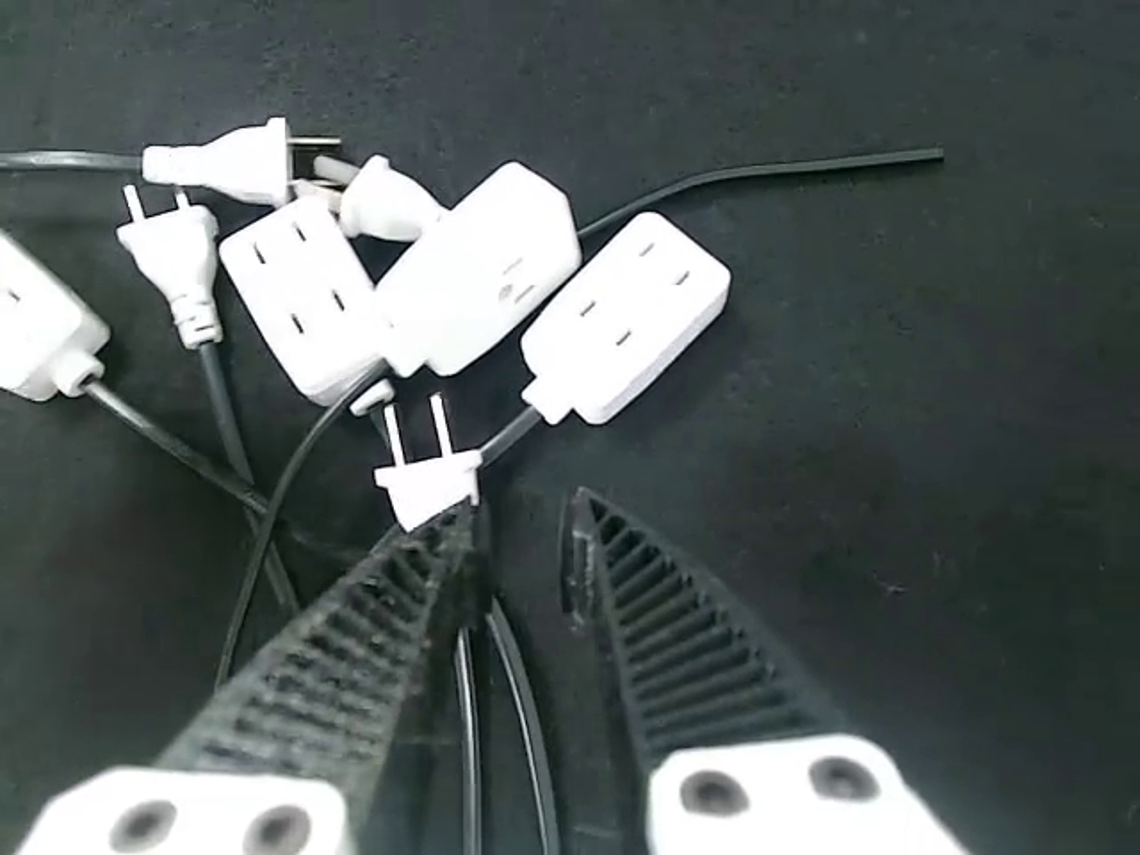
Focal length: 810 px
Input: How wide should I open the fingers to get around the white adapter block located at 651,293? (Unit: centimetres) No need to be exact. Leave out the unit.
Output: 3
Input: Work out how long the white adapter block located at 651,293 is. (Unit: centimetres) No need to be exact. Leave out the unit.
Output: 6
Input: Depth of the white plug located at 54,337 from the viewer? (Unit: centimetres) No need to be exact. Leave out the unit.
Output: 22
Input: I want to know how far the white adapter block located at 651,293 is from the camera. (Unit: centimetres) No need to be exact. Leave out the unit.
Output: 20
